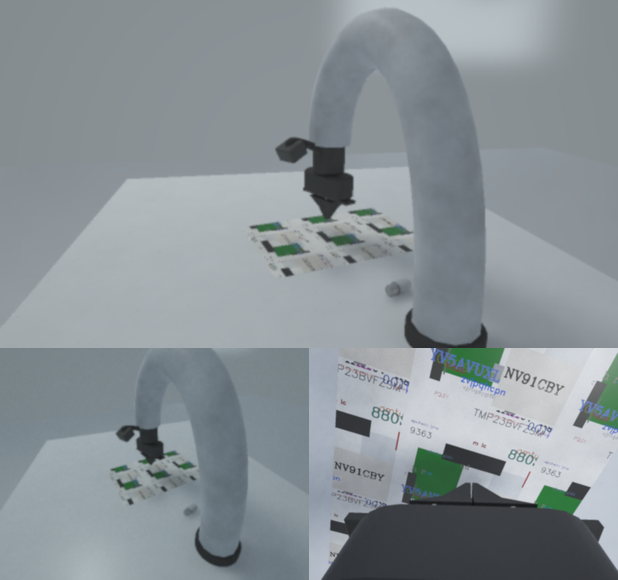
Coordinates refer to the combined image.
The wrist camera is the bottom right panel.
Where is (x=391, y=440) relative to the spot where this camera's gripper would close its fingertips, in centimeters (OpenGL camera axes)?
(-6.2, 3.3, -2.5)

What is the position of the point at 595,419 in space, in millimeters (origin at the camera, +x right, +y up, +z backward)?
(95, 32, -156)

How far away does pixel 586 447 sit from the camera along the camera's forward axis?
0.543ft

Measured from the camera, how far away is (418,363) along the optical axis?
0.475ft

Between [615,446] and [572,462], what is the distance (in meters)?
0.032

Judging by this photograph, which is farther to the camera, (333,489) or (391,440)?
(333,489)

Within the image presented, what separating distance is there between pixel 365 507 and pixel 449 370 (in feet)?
0.459

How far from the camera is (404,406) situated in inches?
6.19

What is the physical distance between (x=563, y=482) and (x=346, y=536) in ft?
0.687

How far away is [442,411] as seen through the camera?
158mm

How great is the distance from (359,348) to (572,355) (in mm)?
139

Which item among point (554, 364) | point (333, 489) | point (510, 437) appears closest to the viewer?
point (554, 364)

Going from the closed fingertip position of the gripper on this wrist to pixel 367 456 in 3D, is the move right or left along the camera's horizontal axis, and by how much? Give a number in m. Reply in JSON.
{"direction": "left", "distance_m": 0.083}

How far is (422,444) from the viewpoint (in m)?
0.169

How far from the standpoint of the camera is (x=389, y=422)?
0.163 meters

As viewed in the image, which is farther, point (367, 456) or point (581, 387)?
point (367, 456)

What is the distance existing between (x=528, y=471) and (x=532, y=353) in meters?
0.086

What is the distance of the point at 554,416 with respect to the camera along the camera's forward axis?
6.15 inches

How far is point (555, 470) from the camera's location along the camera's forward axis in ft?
0.573

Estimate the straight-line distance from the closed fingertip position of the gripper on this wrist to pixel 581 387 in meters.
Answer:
0.101

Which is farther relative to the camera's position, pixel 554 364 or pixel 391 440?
pixel 391 440

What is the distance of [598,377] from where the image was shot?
5.68 inches

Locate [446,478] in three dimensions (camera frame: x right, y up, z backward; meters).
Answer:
(-0.015, -0.012, -0.182)

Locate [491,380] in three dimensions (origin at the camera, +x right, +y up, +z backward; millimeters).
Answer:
(19, 57, -147)

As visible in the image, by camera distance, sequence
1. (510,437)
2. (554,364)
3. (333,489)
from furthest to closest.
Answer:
(333,489)
(510,437)
(554,364)

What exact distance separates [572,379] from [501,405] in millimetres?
49
